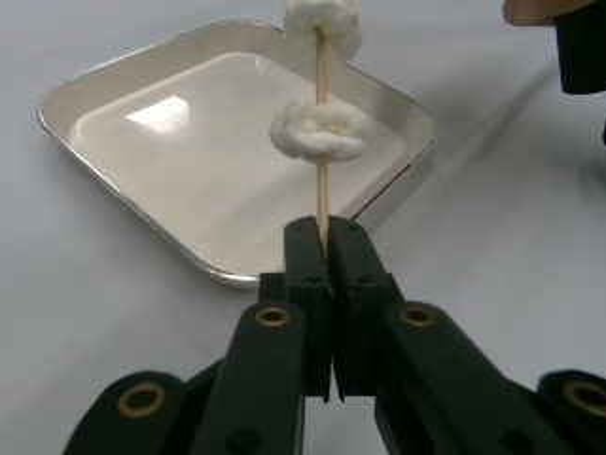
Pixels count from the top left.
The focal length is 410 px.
> the depth at the spot at (319,114)?
[a] 166 mm
[b] 237 mm
[c] 82 mm
[d] 116 mm
d
> Hey, which is nearer the camera, the spot at (178,425) or the spot at (601,281)?
[a] the spot at (178,425)
[b] the spot at (601,281)
a
> Report the point-to-point distance between the spot at (220,162) and the spot at (508,283).
[a] 140 mm
[b] 286 mm
a
